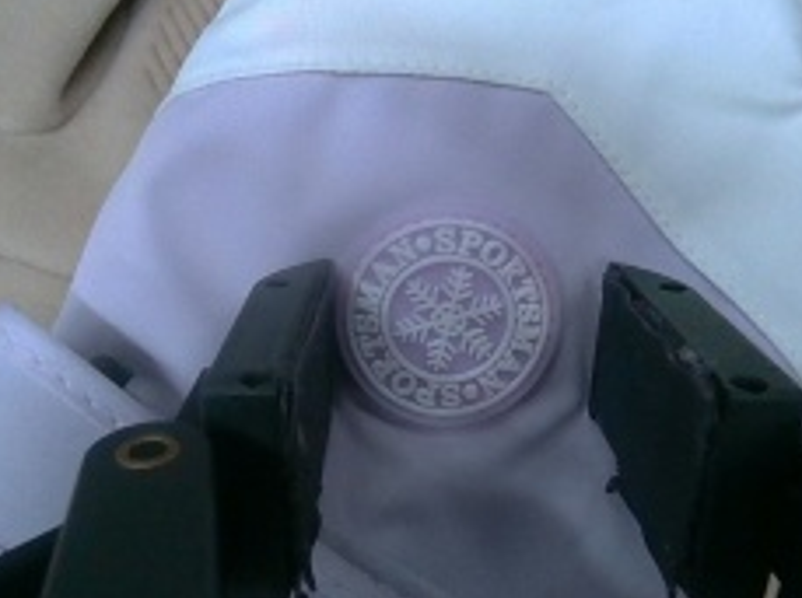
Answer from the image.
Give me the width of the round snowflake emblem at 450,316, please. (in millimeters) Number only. 26
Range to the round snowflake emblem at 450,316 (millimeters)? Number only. 98
